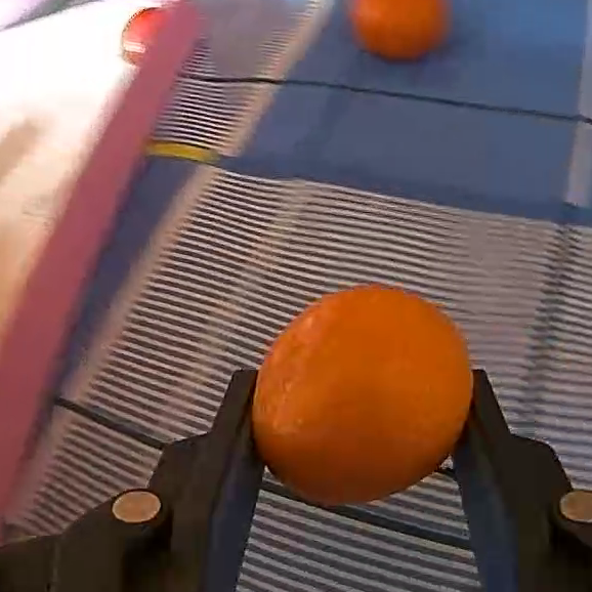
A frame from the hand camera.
Please work out how wide the orange at pixel x=362, y=397 is. Tell me briefly.

Somewhere near 3.6 cm.

From this vantage point, how far off is the orange at pixel x=362, y=397? Tell me briefly.

About 9.3 cm.

